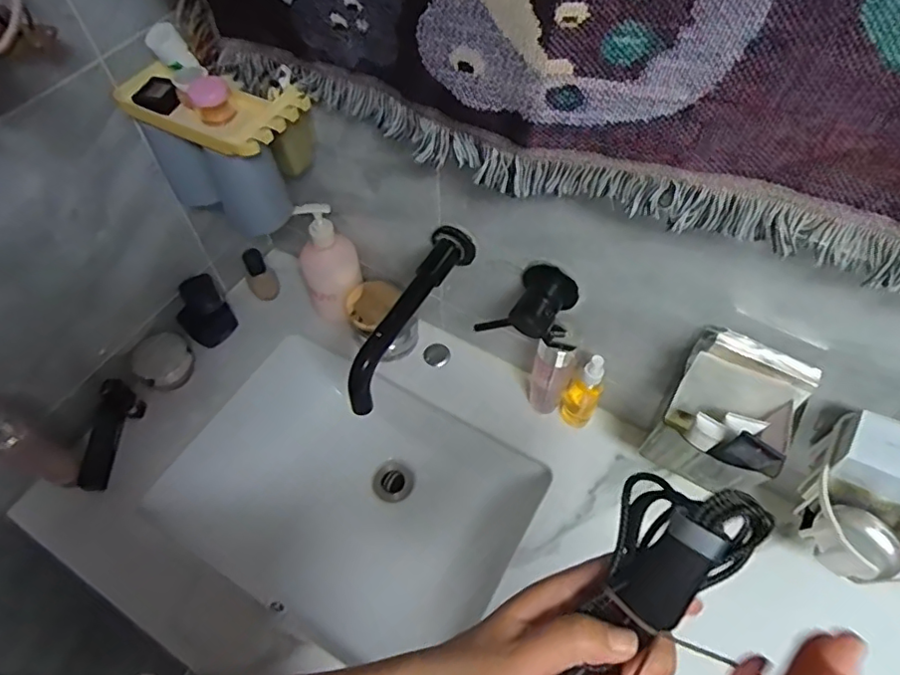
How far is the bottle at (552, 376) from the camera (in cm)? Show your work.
Opposite edges: (560, 341), (540, 413)
Real size: about 8.6 cm
Apparent size = sqrt((560 - 540)^2 + (413 - 341)^2) = 75 px
Focal length: about 570 px
Distance = focal length * real size / apparent size = 570 * 8.6 / 75 = 65.4 cm
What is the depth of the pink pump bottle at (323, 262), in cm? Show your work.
Opposite edges: (316, 203), (342, 321)
Real size: about 14.1 cm
Apparent size = sqrt((342 - 316)^2 + (321 - 203)^2) = 121 px
Distance = focal length * real size / apparent size = 570 * 14.1 / 121 = 66.4 cm
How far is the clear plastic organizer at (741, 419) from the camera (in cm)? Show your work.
Opposite edges: (769, 347), (702, 488)
Real size: about 14.2 cm
Apparent size = sqrt((769 - 702)^2 + (488 - 347)^2) = 156 px
Distance = focal length * real size / apparent size = 570 * 14.2 / 156 = 51.9 cm
